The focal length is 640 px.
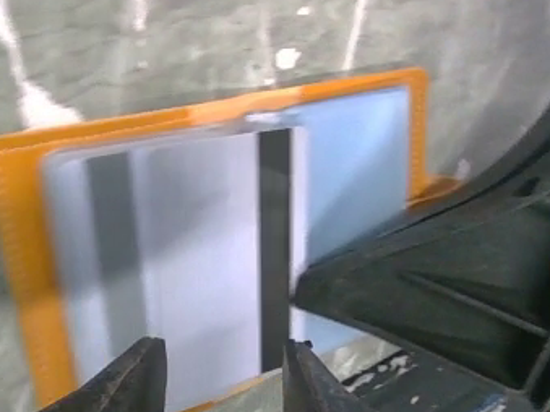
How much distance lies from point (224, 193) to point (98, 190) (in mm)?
39

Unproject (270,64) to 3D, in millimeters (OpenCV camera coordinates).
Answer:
(-2, -44, 206)

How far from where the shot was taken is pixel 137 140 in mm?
179

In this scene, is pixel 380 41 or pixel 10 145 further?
pixel 380 41

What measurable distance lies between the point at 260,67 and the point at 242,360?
0.097 m

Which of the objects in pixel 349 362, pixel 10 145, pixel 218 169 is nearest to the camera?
pixel 10 145

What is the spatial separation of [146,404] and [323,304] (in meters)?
0.097

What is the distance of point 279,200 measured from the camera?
0.204 m

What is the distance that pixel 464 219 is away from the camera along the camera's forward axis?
192 mm

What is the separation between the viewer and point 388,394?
0.283 metres

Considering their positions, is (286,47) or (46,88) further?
(286,47)

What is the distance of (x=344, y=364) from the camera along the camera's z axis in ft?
0.858

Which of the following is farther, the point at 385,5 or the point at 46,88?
the point at 385,5

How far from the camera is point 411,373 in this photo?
28.9cm

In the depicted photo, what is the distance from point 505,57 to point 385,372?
5.62 inches

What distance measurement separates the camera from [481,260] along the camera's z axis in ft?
0.647

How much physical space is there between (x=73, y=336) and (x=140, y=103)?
7.0 cm

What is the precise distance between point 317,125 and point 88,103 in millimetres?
74

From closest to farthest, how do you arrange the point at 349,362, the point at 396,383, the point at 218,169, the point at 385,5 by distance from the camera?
the point at 218,169 < the point at 385,5 < the point at 349,362 < the point at 396,383

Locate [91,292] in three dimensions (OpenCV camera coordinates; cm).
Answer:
(-5.2, 2.5, 17.7)

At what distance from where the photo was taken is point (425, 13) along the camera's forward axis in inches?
9.55

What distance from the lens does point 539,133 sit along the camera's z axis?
210 millimetres

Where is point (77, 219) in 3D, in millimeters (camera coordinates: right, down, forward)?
(-53, 4, 170)
